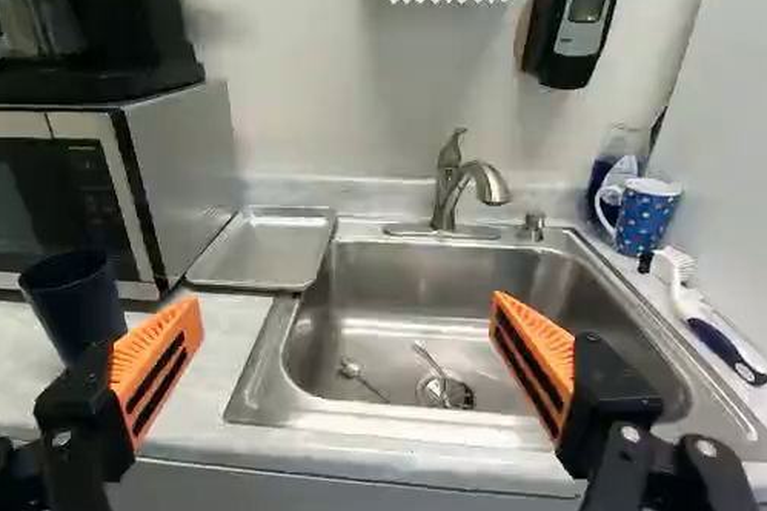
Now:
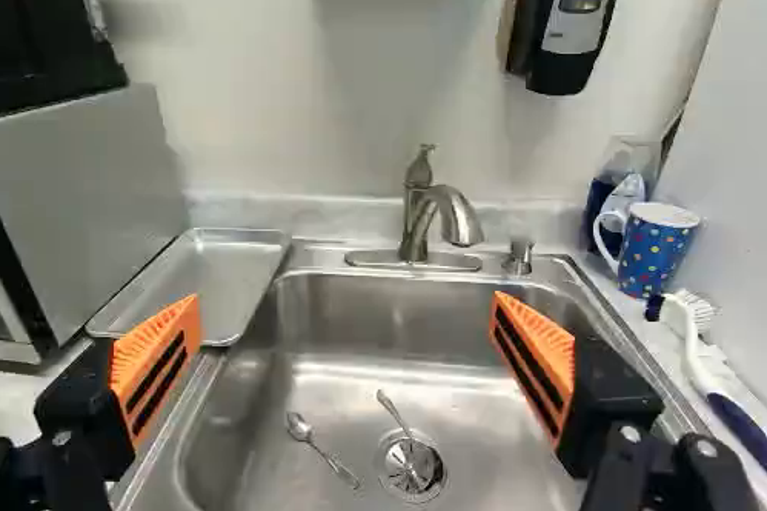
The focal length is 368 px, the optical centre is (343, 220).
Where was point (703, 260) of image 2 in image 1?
[685, 222]
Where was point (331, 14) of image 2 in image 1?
[379, 23]
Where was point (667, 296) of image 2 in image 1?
[656, 252]
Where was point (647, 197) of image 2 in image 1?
[639, 174]
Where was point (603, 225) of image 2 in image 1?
[602, 199]
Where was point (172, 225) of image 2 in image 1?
[232, 202]
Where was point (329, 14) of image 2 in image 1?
[377, 23]
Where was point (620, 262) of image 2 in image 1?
[617, 228]
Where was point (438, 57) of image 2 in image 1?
[465, 58]
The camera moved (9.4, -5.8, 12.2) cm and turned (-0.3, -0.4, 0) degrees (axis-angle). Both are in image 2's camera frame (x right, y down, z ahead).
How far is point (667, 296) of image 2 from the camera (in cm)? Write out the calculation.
In image 1: (656, 252)
Lens distortion: small
With the camera's turn undone = (656, 252) rotated by (0.3, 0.4, 0) degrees = (660, 250)
Shift in y = 250 - 296 = -46 px
Pixels from centre = 250 - 220 = 30 px
Depth = (focal length * move down - pixels from centre * move ahead) / shift = (368 * (-5.8) - 30 * 12.2) / (-46) = (-2134.4 - 366) / (-46) = -2500.4 / (-46) = 54.4 cm
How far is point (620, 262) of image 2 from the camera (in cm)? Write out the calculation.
In image 1: (617, 228)
Lens distortion: small
With the camera's turn undone = (617, 228) rotated by (0.3, 0.4, 0) degrees = (621, 226)
Shift in y = 226 - 262 = -36 px
Pixels from centre = 226 - 220 = 6 px
Depth = (focal length * move down - pixels from centre * move ahead) / shift = (368 * (-5.8) - 6 * 12.2) / (-36) = (-2134.4 - 73.2) / (-36) = -2207.6 / (-36) = 61.3 cm
